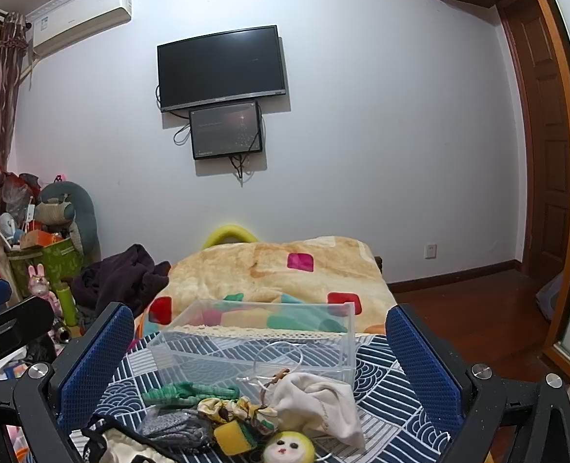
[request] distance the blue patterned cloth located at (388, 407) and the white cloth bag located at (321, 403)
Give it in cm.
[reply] 10.5 cm.
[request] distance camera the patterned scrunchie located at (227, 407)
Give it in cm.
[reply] 23.4 cm.
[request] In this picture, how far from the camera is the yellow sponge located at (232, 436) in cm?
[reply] 21.6 cm.
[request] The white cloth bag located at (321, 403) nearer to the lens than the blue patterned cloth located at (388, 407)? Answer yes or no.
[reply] Yes.
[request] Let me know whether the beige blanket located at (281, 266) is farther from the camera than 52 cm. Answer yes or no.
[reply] Yes.
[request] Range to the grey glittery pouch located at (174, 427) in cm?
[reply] 24.3 cm.
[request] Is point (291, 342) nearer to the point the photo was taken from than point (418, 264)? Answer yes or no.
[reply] Yes.
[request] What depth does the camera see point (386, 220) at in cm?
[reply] 176.0 cm.
